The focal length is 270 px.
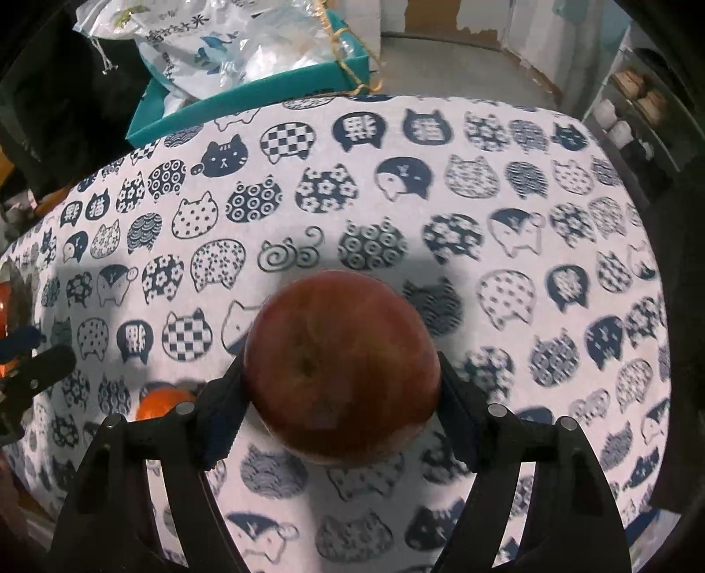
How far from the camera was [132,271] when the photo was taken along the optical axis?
168 millimetres

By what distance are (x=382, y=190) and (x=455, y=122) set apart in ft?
0.29

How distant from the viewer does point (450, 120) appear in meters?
0.17

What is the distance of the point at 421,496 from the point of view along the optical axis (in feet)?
0.36

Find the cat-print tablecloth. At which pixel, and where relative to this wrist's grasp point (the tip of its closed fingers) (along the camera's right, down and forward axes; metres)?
(397, 176), offset (0.037, -0.110, 0.042)

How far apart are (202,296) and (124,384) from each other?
0.10m

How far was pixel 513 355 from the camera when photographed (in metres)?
0.13

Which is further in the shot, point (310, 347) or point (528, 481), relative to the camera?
point (528, 481)

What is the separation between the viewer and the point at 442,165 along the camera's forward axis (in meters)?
0.17

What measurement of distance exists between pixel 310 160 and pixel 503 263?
148 mm

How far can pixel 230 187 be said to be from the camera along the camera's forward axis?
17.8 cm

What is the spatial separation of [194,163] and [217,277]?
100 mm

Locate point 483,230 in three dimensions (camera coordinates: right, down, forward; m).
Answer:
(0.094, -0.036, 0.159)

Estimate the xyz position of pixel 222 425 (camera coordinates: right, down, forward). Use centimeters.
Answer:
(-3.9, 4.7, 7.6)

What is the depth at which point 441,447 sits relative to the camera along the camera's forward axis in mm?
122

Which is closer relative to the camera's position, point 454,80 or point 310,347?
point 310,347

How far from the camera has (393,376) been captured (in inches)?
3.10

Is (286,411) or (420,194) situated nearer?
(286,411)

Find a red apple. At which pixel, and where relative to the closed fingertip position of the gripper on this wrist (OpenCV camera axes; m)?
[342,368], offset (-0.001, -0.012, -0.051)
